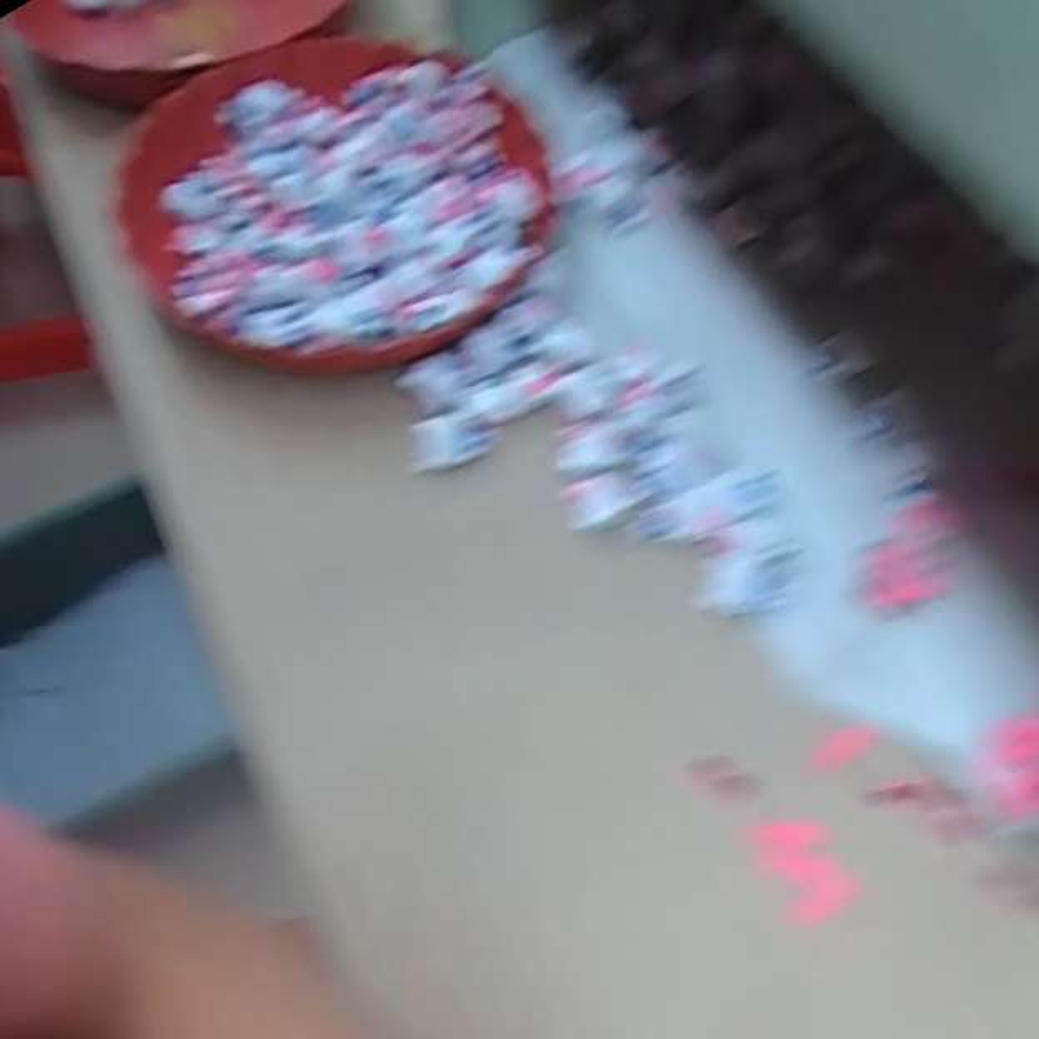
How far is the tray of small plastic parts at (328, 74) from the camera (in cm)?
57.9
